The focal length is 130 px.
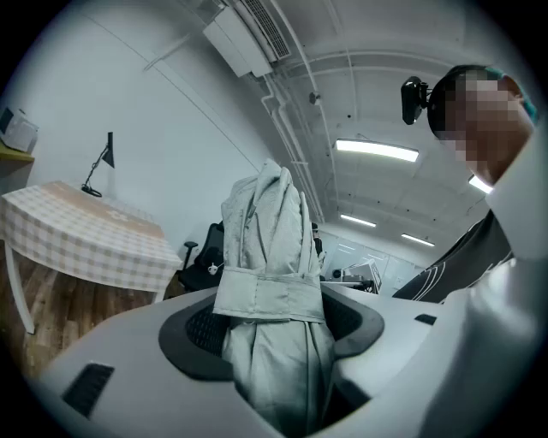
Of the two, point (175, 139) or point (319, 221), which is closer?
point (175, 139)

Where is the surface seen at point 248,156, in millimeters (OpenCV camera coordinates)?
(-420, -1060, 2031)

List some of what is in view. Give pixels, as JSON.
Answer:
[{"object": "umbrella", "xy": [270, 282]}]

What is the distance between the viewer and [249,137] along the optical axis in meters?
1.908

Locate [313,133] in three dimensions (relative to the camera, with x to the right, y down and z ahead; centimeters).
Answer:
(89.6, -192.3, 250.9)

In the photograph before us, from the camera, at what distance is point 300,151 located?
213.8 centimetres

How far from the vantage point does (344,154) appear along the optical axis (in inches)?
108.13

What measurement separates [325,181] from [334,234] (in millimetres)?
2104

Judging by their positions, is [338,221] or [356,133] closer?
[356,133]

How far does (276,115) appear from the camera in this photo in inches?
63.17

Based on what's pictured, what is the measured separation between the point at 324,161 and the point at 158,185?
12.235 ft

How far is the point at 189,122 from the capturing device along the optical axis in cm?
115.2

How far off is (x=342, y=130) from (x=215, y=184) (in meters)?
2.557

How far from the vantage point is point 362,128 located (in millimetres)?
1815

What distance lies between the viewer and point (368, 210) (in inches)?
158.37

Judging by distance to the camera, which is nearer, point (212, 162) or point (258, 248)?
point (258, 248)

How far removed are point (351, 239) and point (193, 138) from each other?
523.8cm

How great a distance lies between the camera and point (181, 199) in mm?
1386
